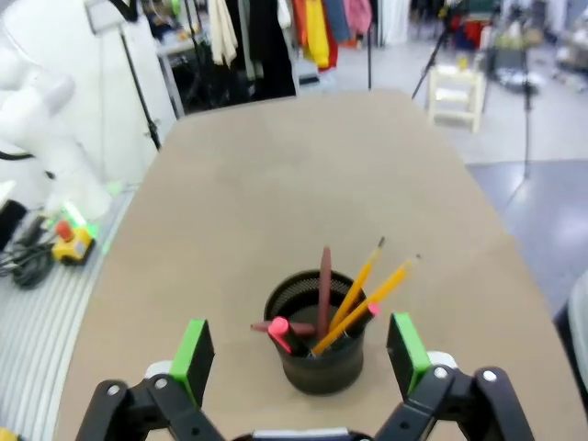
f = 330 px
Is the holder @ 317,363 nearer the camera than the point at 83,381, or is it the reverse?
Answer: The holder @ 317,363
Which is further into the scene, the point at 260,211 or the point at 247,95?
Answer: The point at 247,95
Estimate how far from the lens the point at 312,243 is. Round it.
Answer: Roughly 44 cm
